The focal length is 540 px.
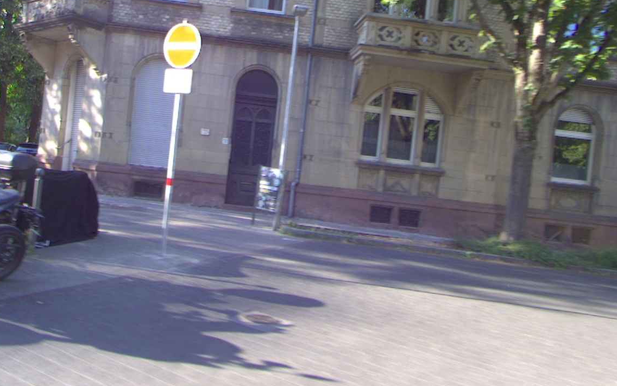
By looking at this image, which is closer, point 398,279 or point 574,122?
point 398,279

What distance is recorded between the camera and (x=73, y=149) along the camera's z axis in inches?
614

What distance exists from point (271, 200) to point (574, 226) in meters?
9.67

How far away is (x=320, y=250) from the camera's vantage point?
9709mm

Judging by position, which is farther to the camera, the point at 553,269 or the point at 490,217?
the point at 490,217

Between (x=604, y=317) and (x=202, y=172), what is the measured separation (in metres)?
10.0

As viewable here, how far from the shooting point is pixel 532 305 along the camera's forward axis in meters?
7.48

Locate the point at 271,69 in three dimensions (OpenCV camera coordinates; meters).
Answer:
(-1.03, -3.27, 14.69)

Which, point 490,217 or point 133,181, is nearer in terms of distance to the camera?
point 133,181

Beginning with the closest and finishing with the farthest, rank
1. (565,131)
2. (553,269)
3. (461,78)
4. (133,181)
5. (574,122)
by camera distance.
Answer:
(553,269)
(133,181)
(461,78)
(574,122)
(565,131)

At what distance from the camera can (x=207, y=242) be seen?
9.08 metres

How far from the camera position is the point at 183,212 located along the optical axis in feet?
42.0

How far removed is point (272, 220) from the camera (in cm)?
1360

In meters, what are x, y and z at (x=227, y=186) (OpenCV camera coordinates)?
(-2.29, -0.16, 14.88)

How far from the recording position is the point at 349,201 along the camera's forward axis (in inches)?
592

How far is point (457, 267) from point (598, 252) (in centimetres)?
511

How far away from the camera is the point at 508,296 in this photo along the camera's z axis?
783cm

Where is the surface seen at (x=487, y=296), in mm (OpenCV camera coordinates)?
(2445, 1359, 7720)

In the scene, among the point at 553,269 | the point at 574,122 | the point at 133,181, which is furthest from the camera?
the point at 574,122

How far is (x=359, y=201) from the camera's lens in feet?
49.4

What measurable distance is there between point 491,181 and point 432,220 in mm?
2028

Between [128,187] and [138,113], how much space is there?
2012 millimetres

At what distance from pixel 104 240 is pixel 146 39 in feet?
25.4
